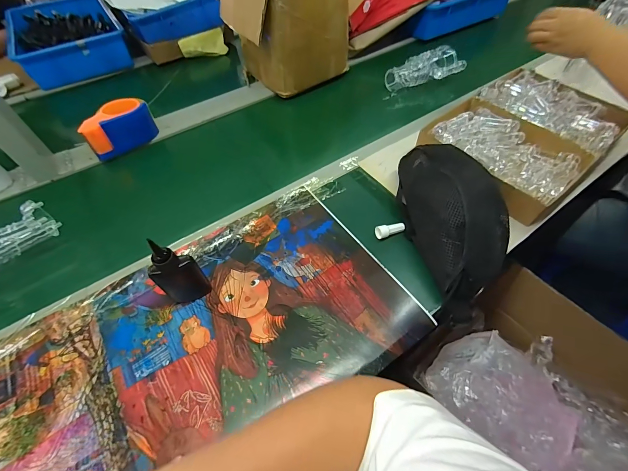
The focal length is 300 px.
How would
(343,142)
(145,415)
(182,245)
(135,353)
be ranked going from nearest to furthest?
(145,415)
(135,353)
(182,245)
(343,142)

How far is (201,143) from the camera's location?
76.1cm

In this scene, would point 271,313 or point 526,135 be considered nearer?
point 271,313

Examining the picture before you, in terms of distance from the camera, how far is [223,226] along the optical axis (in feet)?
1.724

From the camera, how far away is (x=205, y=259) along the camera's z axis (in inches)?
18.76

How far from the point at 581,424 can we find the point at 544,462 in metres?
0.126

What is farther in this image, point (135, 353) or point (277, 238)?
point (277, 238)

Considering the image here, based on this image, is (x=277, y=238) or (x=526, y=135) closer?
(x=277, y=238)

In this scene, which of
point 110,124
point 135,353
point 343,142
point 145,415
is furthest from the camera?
point 343,142

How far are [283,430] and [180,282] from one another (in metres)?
0.249

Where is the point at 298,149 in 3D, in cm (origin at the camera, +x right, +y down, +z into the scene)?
(-4.5, -24.8, 86.3)

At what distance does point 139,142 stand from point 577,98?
966mm

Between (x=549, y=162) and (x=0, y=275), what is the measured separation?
0.977 m

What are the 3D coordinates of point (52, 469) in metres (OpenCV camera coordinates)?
(-0.289, 0.259, 0.331)

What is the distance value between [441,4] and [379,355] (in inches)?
38.88

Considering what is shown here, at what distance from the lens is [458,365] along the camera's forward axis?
73.6 cm

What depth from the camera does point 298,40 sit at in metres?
0.675

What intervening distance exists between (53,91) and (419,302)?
1.053 meters

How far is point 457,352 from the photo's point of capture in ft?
2.408

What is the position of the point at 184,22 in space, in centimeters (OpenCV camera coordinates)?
(-36.5, -60.3, 84.3)

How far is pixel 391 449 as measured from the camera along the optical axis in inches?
9.38

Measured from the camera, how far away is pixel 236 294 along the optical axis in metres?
0.448

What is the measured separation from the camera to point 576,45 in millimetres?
537
